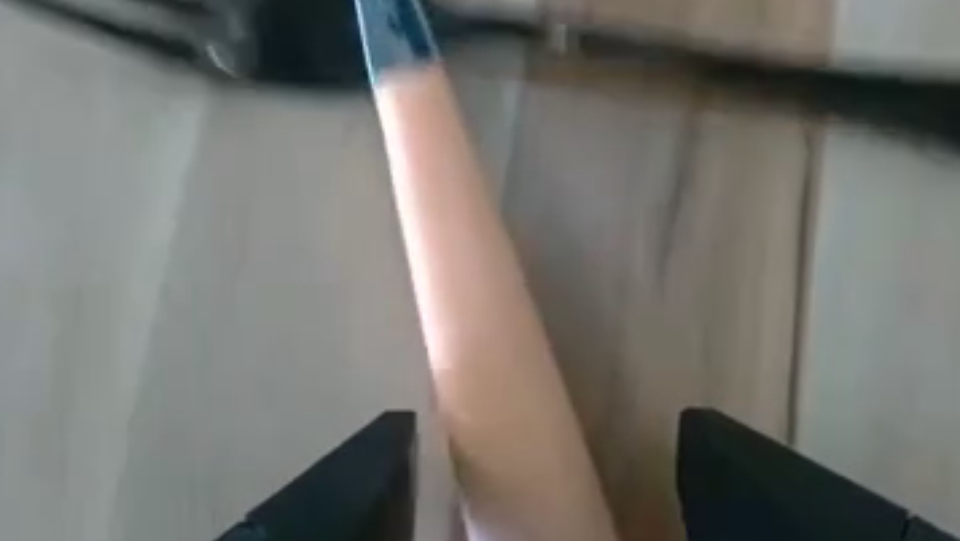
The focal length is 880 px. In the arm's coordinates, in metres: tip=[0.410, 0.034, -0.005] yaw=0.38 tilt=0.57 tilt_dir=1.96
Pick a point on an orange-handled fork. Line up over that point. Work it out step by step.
Orange-handled fork: at (458, 321)
Going straight down, the gripper lands at: (557, 454)
Offset right in the image ≈ -0.012 m
Offset up in the image ≈ 0.016 m
Image right, in the arm's axes = (cos(yaw), sin(yaw)) = (cos(0.38), sin(0.38)) = (0.929, 0.371)
Image up, in the arm's axes = (-sin(yaw), cos(yaw)) = (-0.371, 0.929)
Move = offset right × image right + offset up × image up = -0.012 × (0.929, 0.371) + 0.016 × (-0.371, 0.929) = (-0.017, 0.010) m
Goal = tip + move = (0.410, 0.034) + (-0.017, 0.010) = (0.393, 0.044) m
Distance to move = √((-0.017)² + 0.010²) = 0.01972 m
Lined up before the move (within 0.02 m)? 0.01972 < 0.02, so yes
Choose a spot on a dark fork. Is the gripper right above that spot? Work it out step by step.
Dark fork: at (902, 79)
Going straight down, the gripper lands at: (557, 454)
Offset right in the image ≈ 0.051 m
Offset up in the image ≈ 0.053 m
Image right, in the arm's axes = (cos(yaw), sin(yaw)) = (cos(0.38), sin(0.38)) = (0.929, 0.371)
Image up, in the arm's axes = (-sin(yaw), cos(yaw)) = (-0.371, 0.929)
Move = offset right × image right + offset up × image up = 0.051 × (0.929, 0.371) + 0.053 × (-0.371, 0.929) = (0.028, 0.068) m
Goal = tip + move = (0.410, 0.034) + (0.028, 0.068) = (0.438, 0.102) m
Distance to move = √(0.028² + 0.068²) = 0.074 m
Lined up (within 0.02 m)? 0.074 ≥ 0.02, so no
